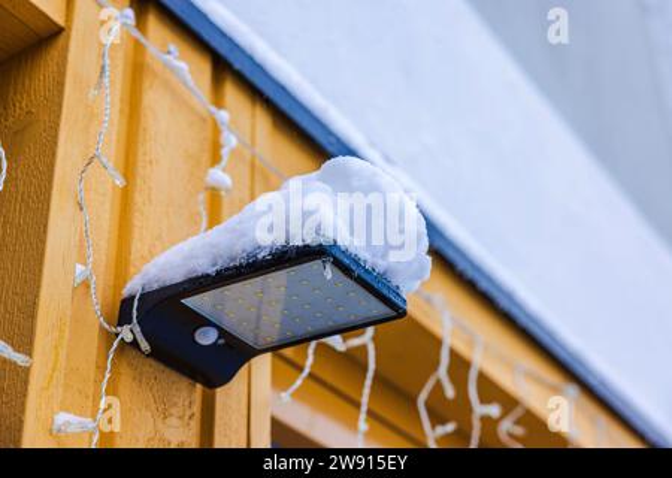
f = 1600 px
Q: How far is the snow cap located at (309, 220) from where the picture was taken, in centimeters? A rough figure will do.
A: 102 centimeters
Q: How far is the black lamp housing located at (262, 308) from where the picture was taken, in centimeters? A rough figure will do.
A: 111 centimeters
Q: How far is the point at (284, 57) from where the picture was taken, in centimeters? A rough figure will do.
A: 140 centimeters
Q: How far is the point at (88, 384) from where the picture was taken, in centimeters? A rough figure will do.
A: 110 centimeters
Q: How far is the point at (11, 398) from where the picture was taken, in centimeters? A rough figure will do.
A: 104 centimeters
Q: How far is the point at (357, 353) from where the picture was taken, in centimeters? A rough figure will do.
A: 155 centimeters
